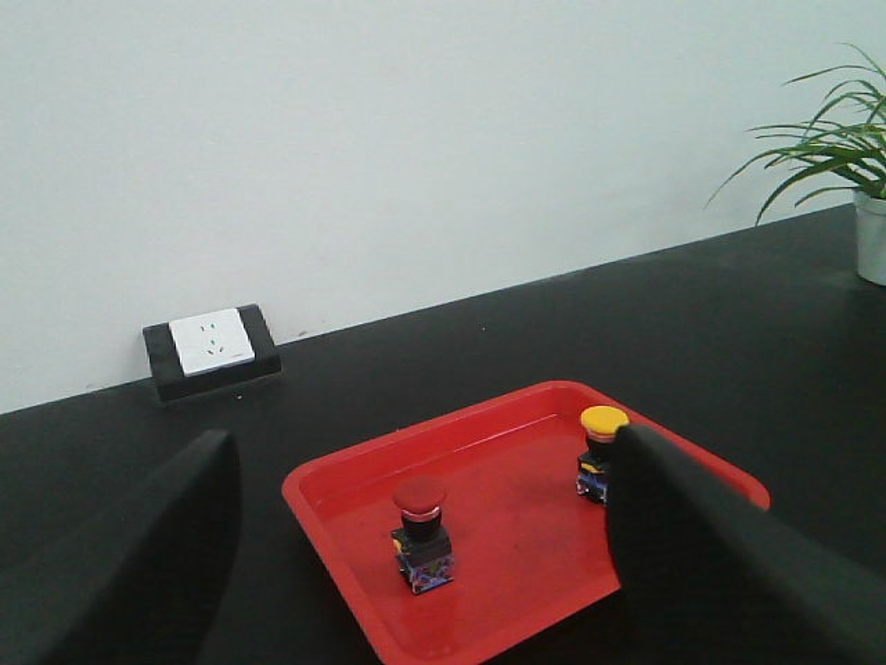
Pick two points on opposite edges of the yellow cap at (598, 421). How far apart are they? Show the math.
Actual size ≈ 3.8 cm
Edges: (580, 421), (627, 421)
Size in pixels = 627 - 580 = 47 px
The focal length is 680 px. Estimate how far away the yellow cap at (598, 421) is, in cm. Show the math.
Distance from the camera = focal length · actual size / size in pixels = 680 · 3.8 / 47 = 55.0 cm
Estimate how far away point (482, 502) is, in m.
0.59
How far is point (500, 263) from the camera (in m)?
1.12
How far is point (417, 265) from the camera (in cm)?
104.1
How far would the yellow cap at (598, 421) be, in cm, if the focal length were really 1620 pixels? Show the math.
Distance from the camera = focal length · actual size / size in pixels = 1620 · 3.8 / 47 = 131.0 cm
